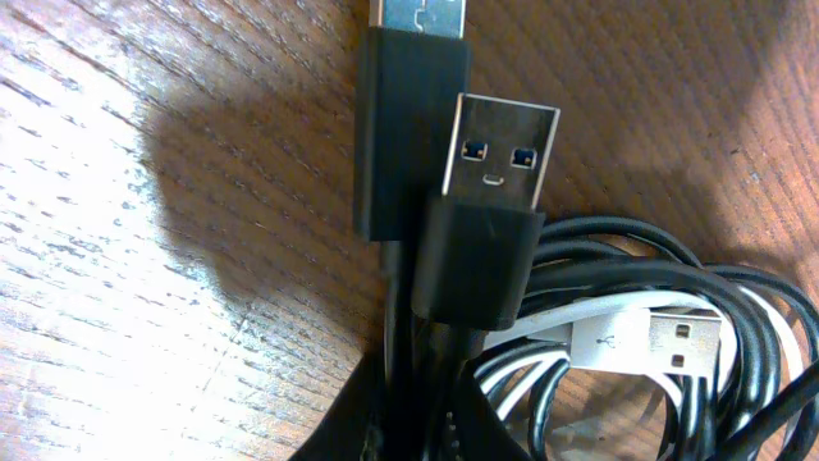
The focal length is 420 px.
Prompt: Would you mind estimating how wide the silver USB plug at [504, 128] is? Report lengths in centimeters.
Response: 1.3 cm

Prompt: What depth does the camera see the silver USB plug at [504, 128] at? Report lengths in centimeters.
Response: 5.5 cm

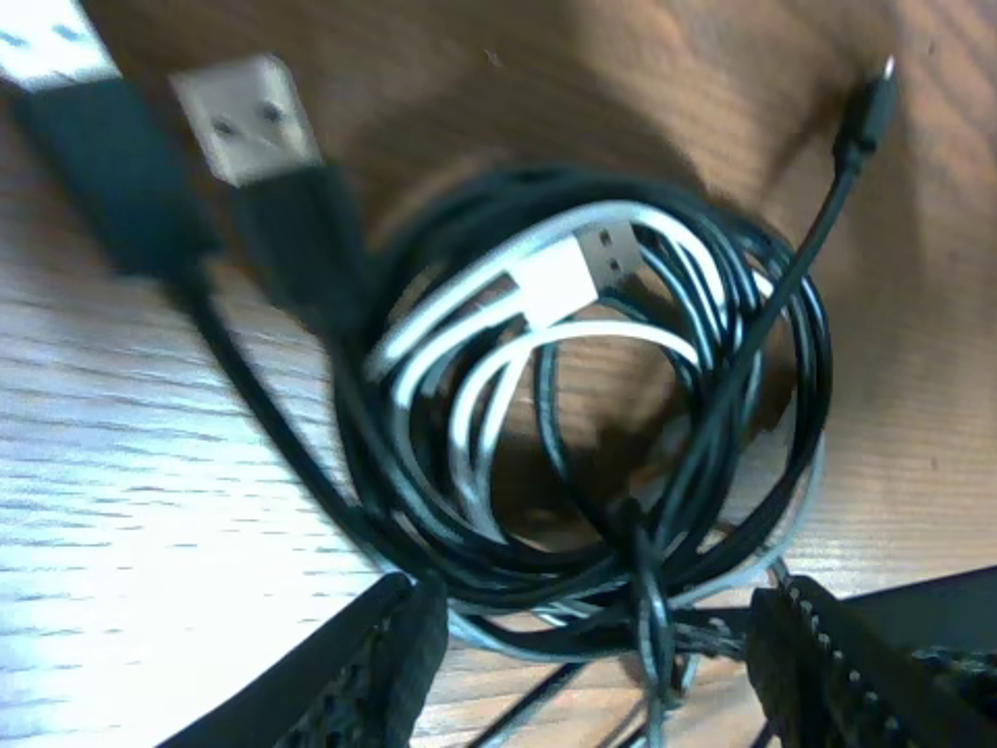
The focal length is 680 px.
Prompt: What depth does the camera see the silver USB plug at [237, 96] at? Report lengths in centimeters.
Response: 10.6 cm

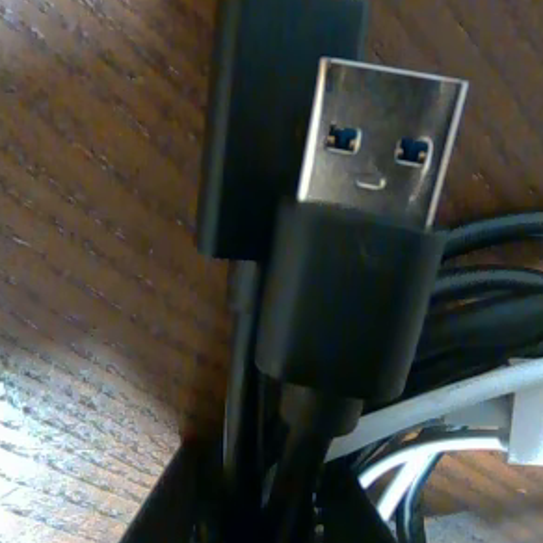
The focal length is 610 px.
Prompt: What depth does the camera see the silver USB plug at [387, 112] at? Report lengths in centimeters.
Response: 5.3 cm

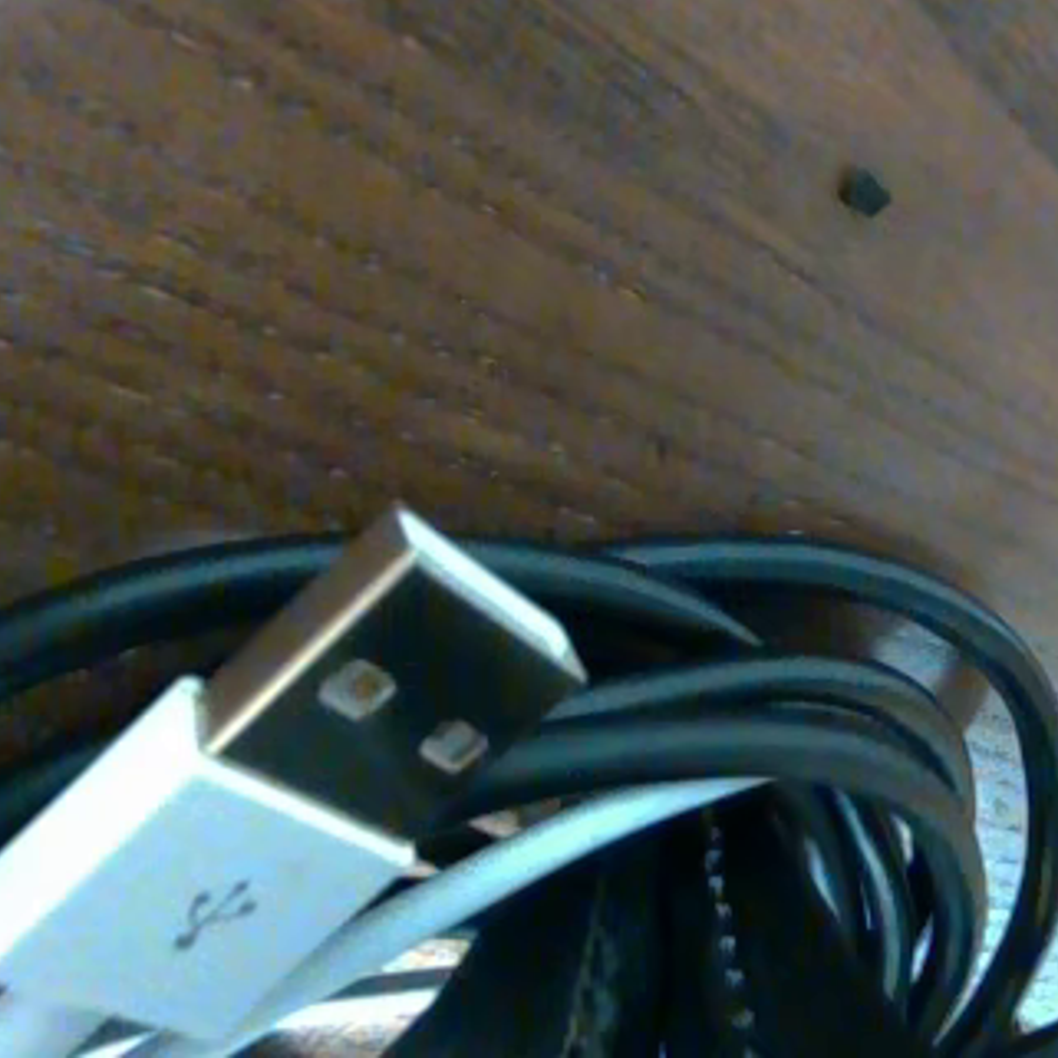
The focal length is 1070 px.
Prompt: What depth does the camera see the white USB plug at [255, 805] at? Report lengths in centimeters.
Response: 5.5 cm

